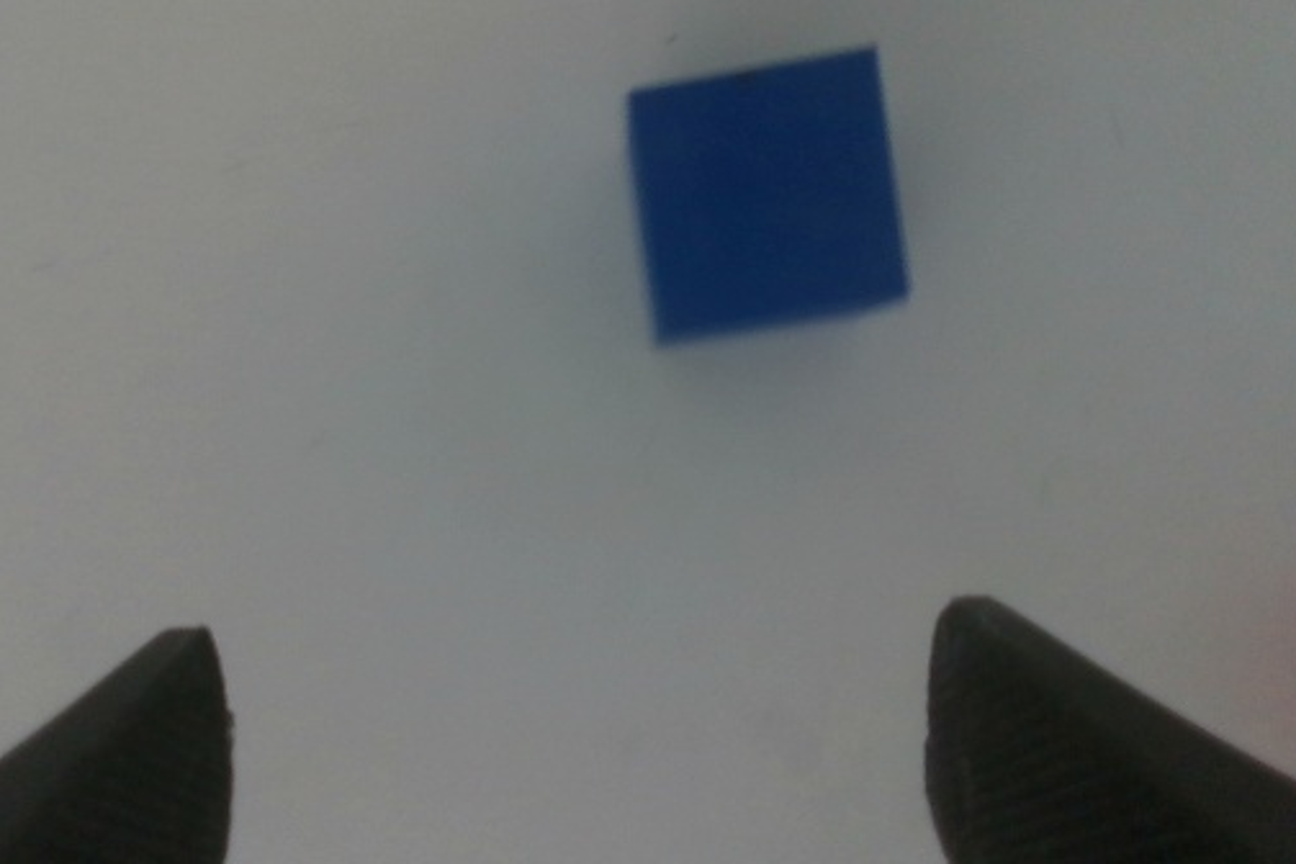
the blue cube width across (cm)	5
